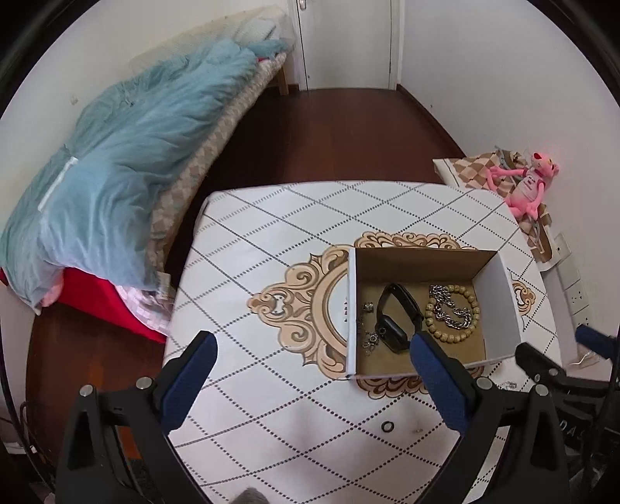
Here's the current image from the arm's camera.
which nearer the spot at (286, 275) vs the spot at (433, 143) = The spot at (286, 275).
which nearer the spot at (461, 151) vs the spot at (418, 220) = The spot at (418, 220).
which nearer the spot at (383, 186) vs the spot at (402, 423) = The spot at (402, 423).
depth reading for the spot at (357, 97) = 166.3 cm.
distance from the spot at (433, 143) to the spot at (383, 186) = 123.4 cm.
